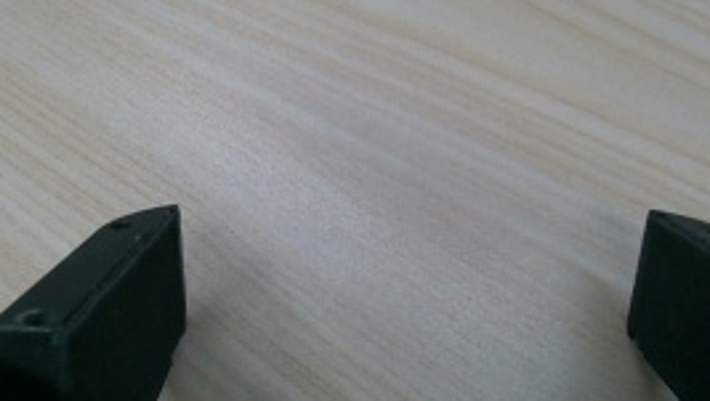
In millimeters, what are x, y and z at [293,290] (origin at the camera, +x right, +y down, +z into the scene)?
(-11, 17, 108)

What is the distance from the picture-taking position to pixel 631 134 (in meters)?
0.126

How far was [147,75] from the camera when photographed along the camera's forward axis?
0.131m

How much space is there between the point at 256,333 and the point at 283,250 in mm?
17

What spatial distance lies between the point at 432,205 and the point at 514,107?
3.2cm

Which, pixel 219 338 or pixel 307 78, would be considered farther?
pixel 307 78

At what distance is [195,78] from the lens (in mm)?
131

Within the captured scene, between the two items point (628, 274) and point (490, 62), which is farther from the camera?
point (490, 62)

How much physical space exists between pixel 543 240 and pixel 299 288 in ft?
0.159

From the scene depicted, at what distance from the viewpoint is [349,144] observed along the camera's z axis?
0.405 ft

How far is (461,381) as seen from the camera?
0.101m

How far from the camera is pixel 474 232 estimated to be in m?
0.114

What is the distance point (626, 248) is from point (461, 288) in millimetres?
34

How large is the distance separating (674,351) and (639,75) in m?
0.075

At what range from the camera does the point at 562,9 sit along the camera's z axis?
143 millimetres

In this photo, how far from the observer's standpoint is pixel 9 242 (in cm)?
11.1

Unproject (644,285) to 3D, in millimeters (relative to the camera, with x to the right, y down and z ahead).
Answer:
(44, 13, 87)

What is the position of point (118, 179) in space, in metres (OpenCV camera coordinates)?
(-0.049, -0.004, 0.118)

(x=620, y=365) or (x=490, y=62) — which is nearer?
(x=620, y=365)

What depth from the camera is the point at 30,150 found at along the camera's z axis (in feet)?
0.397

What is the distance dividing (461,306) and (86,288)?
6.8 cm
